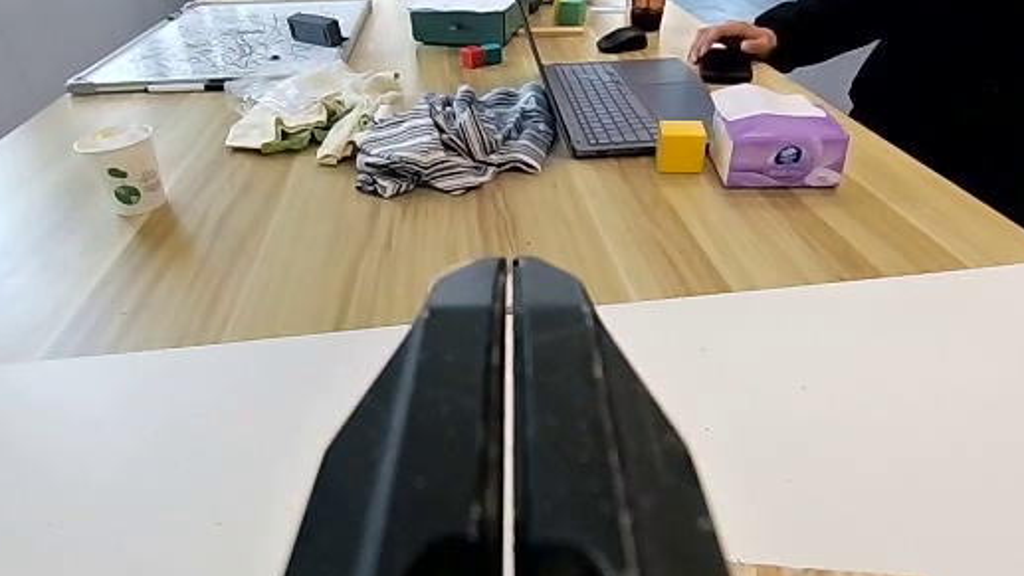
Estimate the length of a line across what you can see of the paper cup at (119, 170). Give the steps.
True size ≈ 7.7 cm
Endpoints: (110, 126), (128, 213)
Apparent size = sqrt((128 - 110)^2 + (213 - 126)^2) = 89 px
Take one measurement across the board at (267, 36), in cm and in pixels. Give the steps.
True size ≈ 33.9 cm
Endpoints: (114, 52), (358, 28)
Apparent size = sqrt((358 - 114)^2 + (52 - 28)^2) = 245 px
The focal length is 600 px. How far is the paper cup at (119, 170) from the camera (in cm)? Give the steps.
Distance = focal length * true size / apparent size = 600 * 7.7 / 89 = 51.9 cm
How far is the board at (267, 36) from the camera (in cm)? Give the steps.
Distance = focal length * true size / apparent size = 600 * 33.9 / 245 = 83.0 cm
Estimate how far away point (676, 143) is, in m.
0.541
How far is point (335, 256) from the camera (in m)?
0.477
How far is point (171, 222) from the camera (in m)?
0.523
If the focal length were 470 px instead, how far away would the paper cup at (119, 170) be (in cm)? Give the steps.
Distance = focal length * true size / apparent size = 470 * 7.7 / 89 = 40.7 cm
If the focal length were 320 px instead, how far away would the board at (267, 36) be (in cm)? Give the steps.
Distance = focal length * true size / apparent size = 320 * 33.9 / 245 = 44.3 cm
